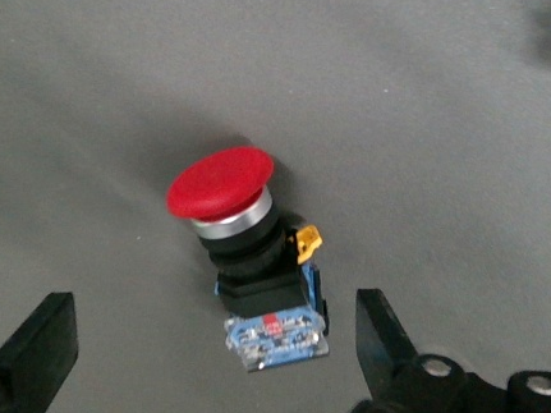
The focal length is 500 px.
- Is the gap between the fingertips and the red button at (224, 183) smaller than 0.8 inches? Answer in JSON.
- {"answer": false}
